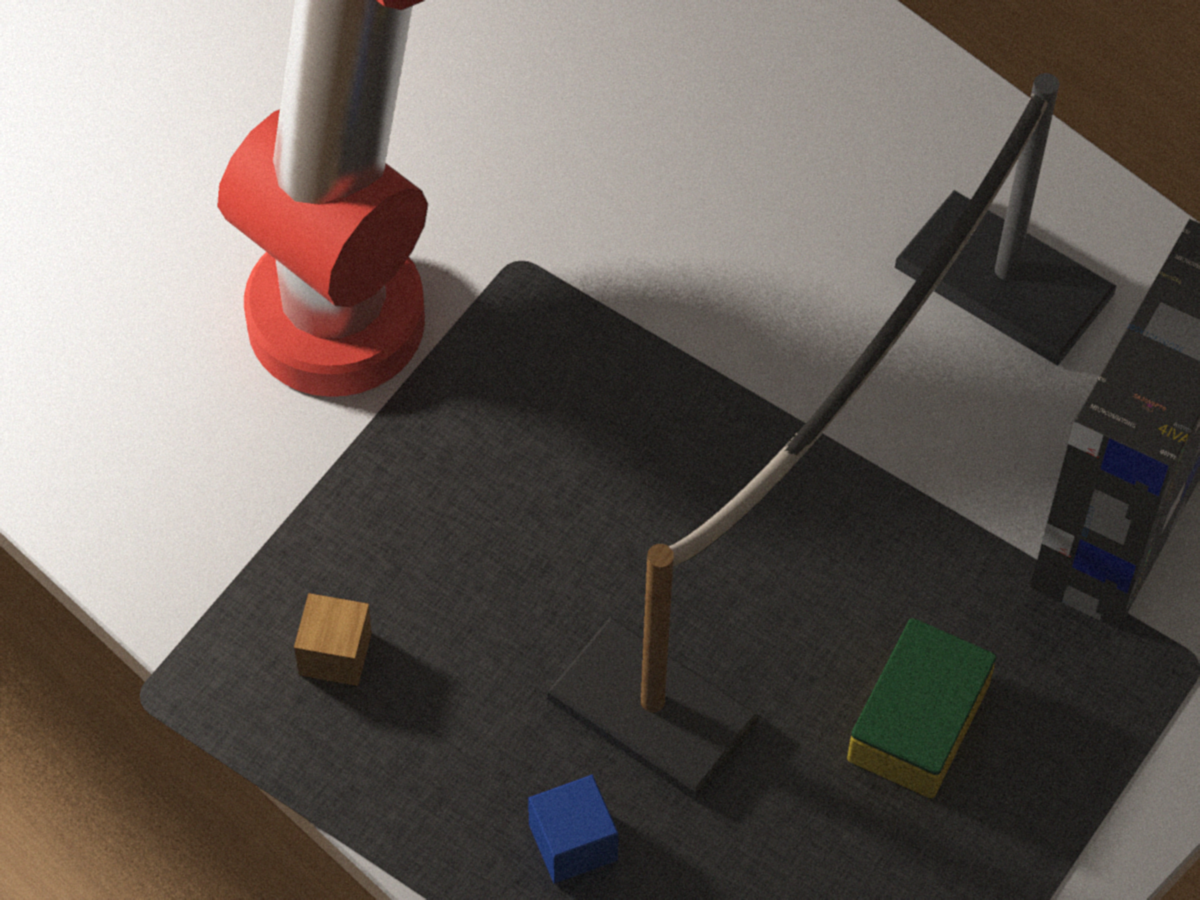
depth at the cube seen at 573,829 (metres):
1.82
the box seen at 1130,451 z distance from camera (metres):
1.78
distance between the surface at 1005,774 and the sponge seen at 921,707 (metres):
0.07
lens-to-surface at 1134,544 distance (metres):
1.85
measured depth of the sponge seen at 921,707 (metres):
1.87
distance camera to the surface at 1005,774 (metres):
1.89
the block seen at 333,639 depth from viewpoint (metres):
1.89
shallower of the surface at 990,291 and the surface at 104,821:
surface at 990,291
